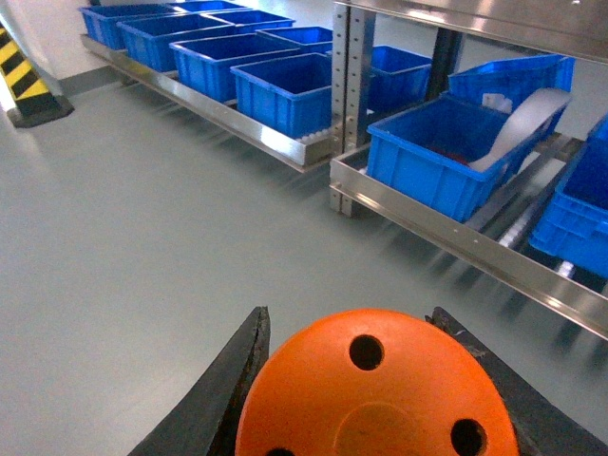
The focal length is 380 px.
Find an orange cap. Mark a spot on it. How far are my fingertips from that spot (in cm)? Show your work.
Where the fingertips would meet: pixel (344, 322), depth ≈ 10.1 cm
Orange cap: pixel (370, 382), depth ≈ 6.4 cm
Ahead = object depth − fingertip depth = 6.4 − 10.1 = -3.7 cm
Right of the fingertips ≈ 0.1 cm
Down from the fingertips ≈ 0.2 cm
Distance = √(ahead² + right² + down²) = √((-3.7)² + 0.1² + 0.2²) = 3.7 cm
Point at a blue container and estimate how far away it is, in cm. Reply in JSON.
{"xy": [292, 104], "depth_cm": 130.2}
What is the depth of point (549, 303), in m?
0.937
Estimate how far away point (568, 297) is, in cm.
90.1
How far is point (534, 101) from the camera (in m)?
1.193
